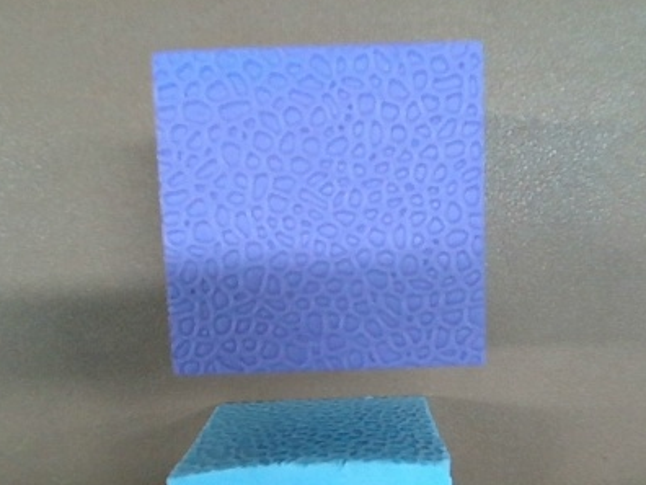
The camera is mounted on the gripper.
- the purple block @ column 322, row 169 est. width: 58 mm
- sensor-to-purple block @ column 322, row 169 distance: 113 mm
